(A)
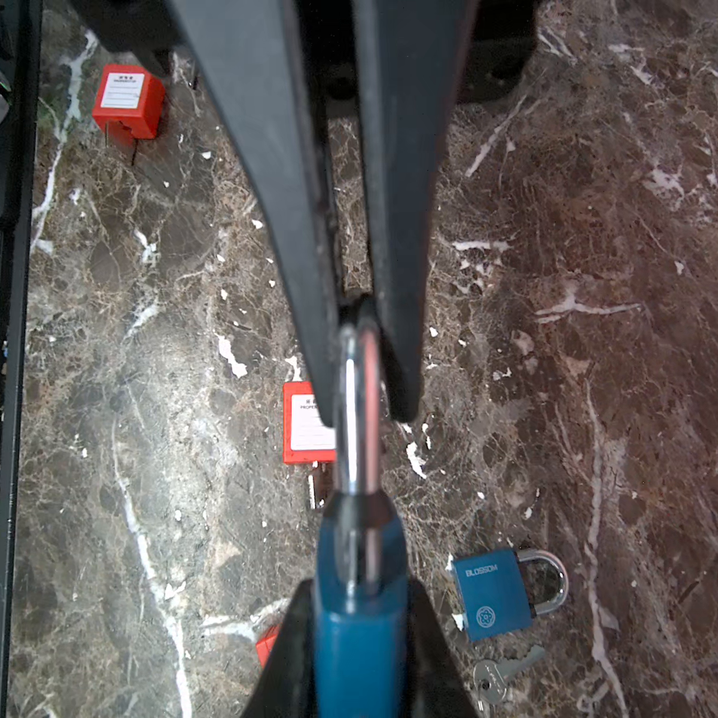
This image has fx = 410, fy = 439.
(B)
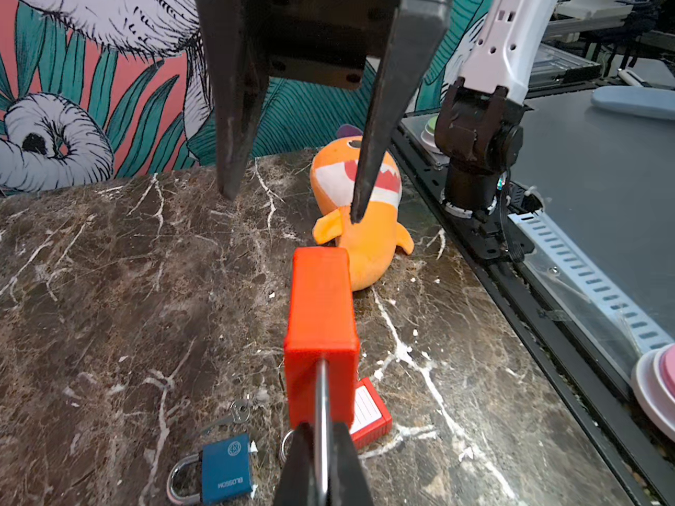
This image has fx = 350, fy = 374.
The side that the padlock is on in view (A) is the right.
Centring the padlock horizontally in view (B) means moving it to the right.
